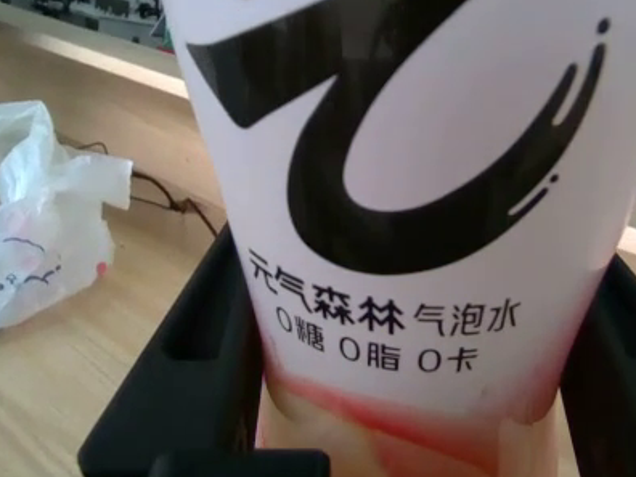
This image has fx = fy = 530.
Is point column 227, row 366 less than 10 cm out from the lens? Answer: Yes.
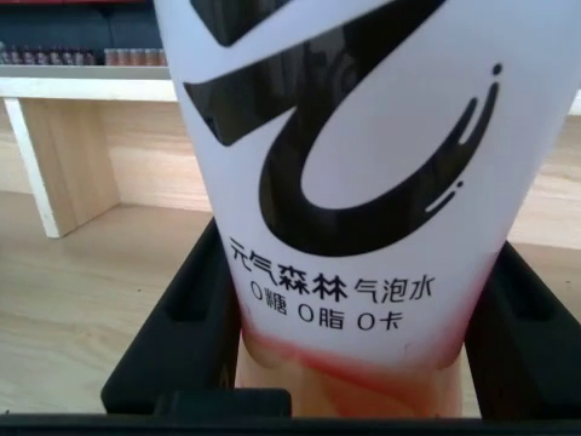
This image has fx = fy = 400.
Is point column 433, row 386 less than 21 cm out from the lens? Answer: Yes.
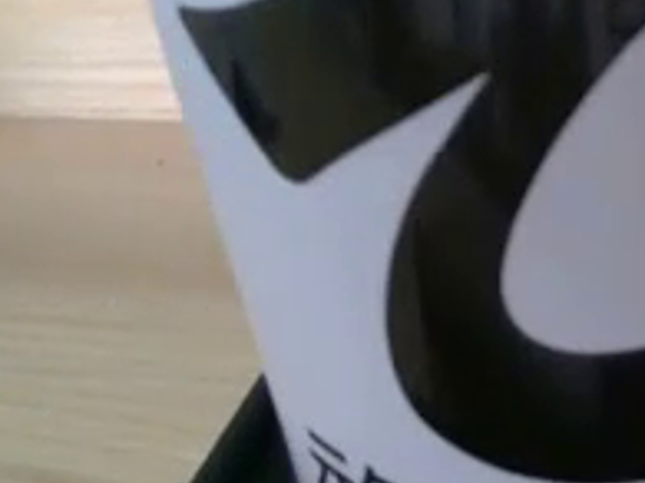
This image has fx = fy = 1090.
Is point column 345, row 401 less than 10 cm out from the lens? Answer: Yes.
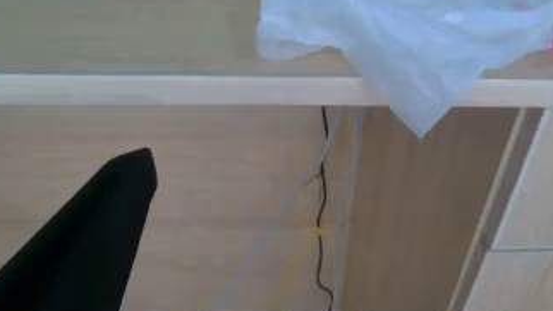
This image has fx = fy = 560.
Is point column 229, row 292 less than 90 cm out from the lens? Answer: No.
